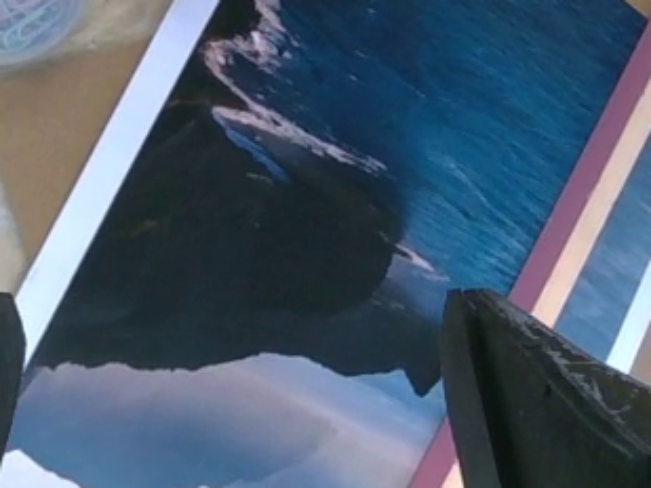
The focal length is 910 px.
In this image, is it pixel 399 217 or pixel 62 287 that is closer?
pixel 62 287

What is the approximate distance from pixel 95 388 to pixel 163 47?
138 millimetres

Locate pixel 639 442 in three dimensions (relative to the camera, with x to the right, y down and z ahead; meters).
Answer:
(0.029, 0.018, 0.086)

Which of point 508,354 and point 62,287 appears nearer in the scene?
point 508,354

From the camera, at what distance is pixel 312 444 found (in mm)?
407

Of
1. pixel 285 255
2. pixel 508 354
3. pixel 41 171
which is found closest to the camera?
pixel 508 354

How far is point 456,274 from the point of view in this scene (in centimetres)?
42.7

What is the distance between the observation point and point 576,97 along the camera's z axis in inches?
17.48

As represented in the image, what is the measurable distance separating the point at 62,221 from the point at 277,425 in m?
0.129

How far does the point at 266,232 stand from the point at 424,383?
108 millimetres

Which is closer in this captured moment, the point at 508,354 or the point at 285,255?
the point at 508,354

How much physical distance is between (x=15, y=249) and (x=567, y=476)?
28.4 centimetres

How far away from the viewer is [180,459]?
0.381m

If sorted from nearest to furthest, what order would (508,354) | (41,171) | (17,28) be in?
(508,354)
(17,28)
(41,171)

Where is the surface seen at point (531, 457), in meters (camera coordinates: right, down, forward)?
(0.025, 0.026, 0.115)

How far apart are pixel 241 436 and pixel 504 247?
0.498 feet

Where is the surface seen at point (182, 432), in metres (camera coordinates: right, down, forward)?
(-0.060, 0.077, 0.380)

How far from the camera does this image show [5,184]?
33.6 centimetres

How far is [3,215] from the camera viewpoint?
0.339m

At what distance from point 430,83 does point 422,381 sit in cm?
13.7

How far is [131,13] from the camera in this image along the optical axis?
13.72 inches

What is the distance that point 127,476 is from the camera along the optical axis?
1.223 feet

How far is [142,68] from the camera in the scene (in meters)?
0.349
